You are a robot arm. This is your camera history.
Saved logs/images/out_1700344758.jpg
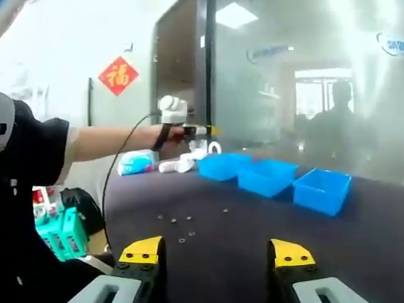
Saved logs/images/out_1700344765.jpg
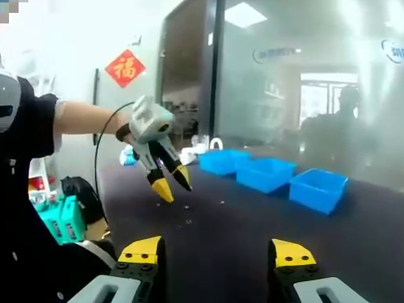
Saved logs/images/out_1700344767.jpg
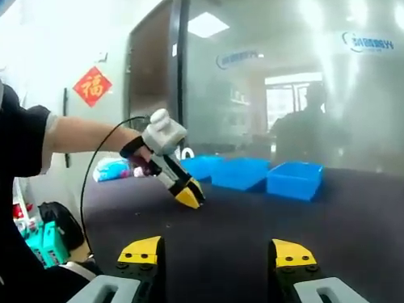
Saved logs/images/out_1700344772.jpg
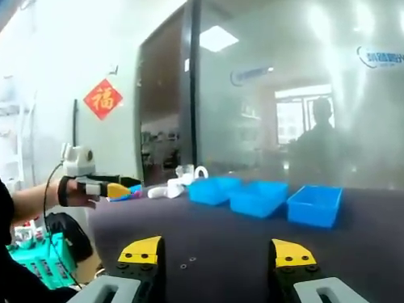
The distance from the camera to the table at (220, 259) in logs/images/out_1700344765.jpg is 0.19m.
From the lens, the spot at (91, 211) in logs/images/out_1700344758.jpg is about 1.32m away.
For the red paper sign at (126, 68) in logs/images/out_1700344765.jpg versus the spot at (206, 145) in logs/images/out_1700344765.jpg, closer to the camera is the spot at (206, 145) in logs/images/out_1700344765.jpg.
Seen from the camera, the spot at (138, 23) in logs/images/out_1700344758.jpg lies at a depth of 1.50m.
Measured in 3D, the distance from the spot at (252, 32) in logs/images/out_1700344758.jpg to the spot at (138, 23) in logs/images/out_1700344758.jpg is 1.57m.
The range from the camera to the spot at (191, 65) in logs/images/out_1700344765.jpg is 1.36m.
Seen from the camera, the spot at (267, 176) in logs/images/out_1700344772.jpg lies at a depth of 0.75m.
